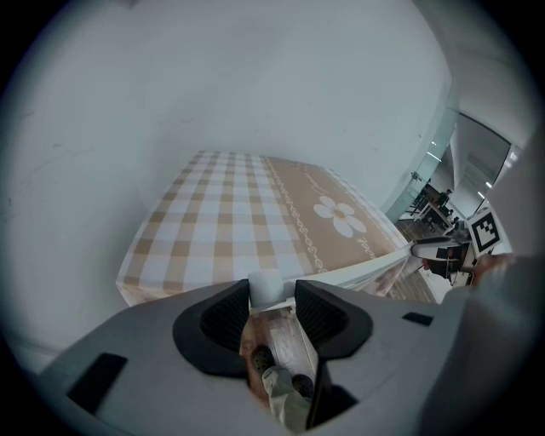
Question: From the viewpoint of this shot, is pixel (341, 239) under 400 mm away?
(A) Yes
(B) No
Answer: A

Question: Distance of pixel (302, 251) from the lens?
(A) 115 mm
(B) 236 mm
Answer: B

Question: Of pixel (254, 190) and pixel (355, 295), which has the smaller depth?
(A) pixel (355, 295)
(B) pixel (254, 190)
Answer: A

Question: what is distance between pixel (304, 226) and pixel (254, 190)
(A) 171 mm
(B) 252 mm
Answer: A

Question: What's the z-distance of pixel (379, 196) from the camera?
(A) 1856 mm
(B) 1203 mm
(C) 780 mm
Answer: B

